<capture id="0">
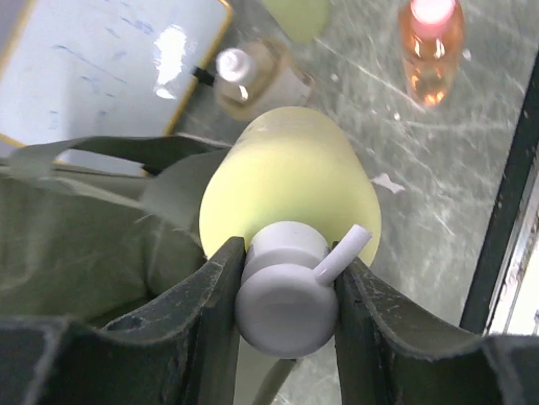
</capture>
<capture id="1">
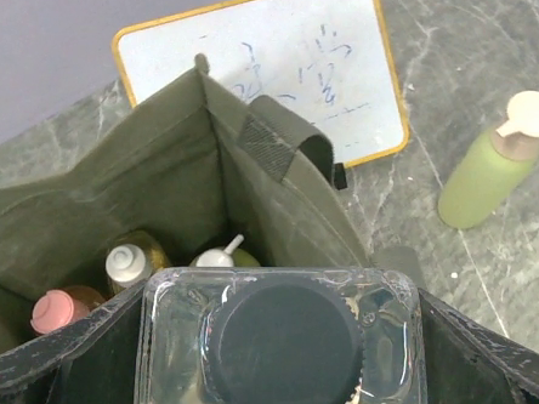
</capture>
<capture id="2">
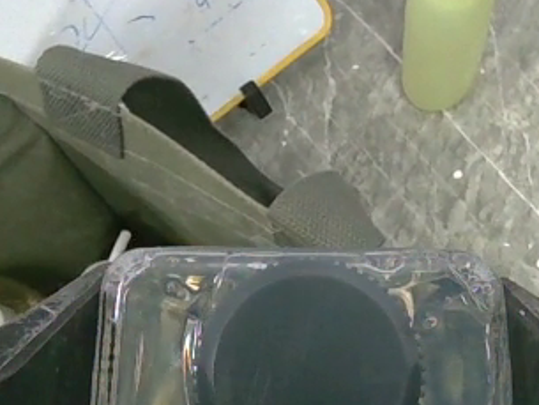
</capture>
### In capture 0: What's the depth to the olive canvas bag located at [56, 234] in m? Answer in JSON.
{"estimate_m": 0.405}

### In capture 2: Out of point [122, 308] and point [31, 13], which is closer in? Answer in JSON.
{"estimate": "point [122, 308]"}

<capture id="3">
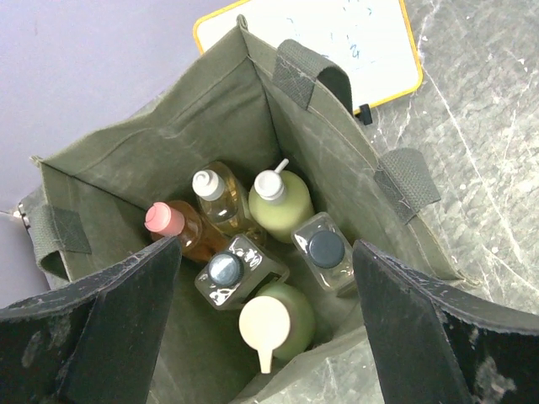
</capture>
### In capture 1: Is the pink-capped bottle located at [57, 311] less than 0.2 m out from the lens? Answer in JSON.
{"estimate": false}

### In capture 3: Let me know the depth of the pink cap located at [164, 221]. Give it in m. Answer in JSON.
{"estimate_m": 0.333}

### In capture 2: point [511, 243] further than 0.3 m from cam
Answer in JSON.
{"estimate": true}

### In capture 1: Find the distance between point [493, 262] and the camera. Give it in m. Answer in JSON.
{"estimate_m": 0.537}

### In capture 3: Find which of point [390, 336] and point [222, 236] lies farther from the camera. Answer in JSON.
{"estimate": "point [222, 236]"}

